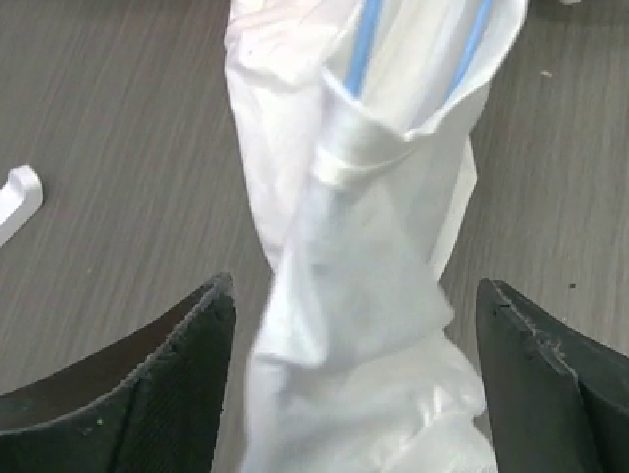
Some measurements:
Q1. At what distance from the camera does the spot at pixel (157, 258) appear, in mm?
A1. about 527 millimeters

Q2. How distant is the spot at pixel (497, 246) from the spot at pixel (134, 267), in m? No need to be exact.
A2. about 0.29 meters

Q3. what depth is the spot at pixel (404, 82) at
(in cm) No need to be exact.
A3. about 19 centimeters

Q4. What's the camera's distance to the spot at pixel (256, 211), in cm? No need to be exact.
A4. about 49 centimeters

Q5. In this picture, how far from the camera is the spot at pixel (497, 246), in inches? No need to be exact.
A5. about 18 inches

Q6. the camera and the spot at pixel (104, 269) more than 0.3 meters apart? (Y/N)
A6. Y

